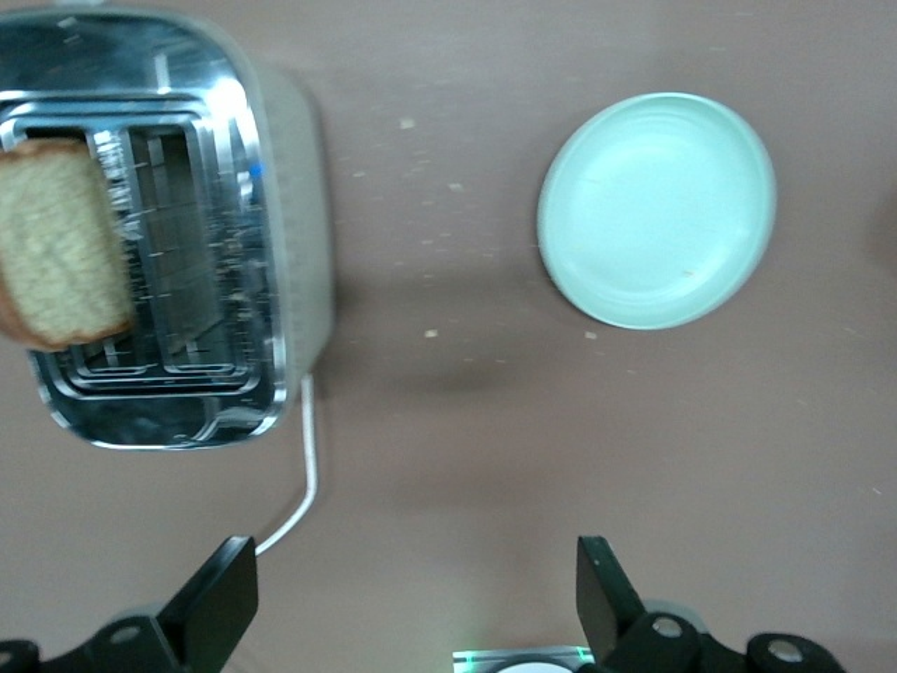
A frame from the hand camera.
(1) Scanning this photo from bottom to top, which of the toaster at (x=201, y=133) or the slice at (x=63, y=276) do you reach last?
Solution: the toaster
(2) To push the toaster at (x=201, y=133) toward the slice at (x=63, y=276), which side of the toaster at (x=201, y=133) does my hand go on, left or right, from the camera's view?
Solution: right
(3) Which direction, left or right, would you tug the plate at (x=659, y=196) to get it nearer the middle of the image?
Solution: left
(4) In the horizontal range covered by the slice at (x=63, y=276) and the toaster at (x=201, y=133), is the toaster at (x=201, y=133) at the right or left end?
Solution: right
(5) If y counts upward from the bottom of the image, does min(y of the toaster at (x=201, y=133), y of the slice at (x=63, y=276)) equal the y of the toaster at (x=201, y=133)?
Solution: no
